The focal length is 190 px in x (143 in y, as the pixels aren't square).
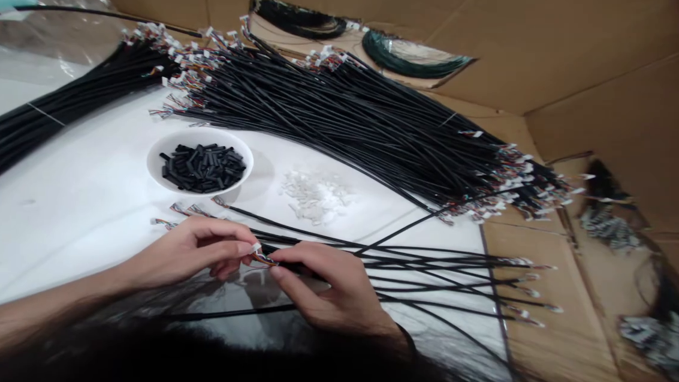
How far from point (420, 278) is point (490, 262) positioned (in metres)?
0.13

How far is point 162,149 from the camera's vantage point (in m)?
0.17

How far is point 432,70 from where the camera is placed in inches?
20.21

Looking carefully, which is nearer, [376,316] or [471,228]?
[376,316]

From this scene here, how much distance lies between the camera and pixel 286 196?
261 millimetres

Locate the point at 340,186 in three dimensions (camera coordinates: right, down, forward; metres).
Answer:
(-0.002, -0.009, 0.306)

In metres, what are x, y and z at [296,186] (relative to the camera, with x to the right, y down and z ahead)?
(-0.060, -0.008, 0.270)

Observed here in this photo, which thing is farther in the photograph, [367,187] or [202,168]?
[367,187]

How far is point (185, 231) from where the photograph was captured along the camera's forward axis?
122 millimetres

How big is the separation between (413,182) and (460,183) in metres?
0.05

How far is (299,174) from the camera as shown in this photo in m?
0.28

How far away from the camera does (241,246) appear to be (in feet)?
0.44

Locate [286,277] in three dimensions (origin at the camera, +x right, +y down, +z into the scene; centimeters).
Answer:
(-4.4, 9.7, 15.6)

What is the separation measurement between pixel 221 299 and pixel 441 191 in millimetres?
380

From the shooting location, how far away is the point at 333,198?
0.971 ft

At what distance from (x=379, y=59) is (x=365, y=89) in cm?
16.8

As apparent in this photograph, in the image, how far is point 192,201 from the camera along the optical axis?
0.20 metres

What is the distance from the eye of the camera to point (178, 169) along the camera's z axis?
0.18 meters

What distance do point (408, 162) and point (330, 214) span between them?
6.74 inches

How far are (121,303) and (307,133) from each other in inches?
13.93

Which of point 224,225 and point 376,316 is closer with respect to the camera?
point 224,225

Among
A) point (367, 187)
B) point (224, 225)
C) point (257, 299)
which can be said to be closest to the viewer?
point (224, 225)

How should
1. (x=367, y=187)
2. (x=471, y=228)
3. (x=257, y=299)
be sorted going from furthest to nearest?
(x=471, y=228) > (x=367, y=187) > (x=257, y=299)
